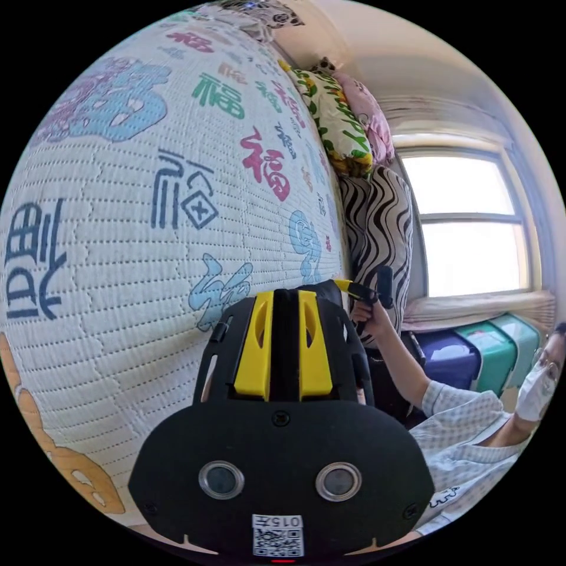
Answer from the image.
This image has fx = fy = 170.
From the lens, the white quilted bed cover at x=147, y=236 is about 98 mm away.
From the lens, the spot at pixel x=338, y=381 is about 64 mm away.
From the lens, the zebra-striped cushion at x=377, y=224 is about 803 mm away.
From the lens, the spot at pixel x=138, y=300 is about 93 mm away.
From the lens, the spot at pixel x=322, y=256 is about 458 mm away.
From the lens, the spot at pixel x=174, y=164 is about 107 mm away.
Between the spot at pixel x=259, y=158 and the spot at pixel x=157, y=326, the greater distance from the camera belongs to the spot at pixel x=259, y=158.
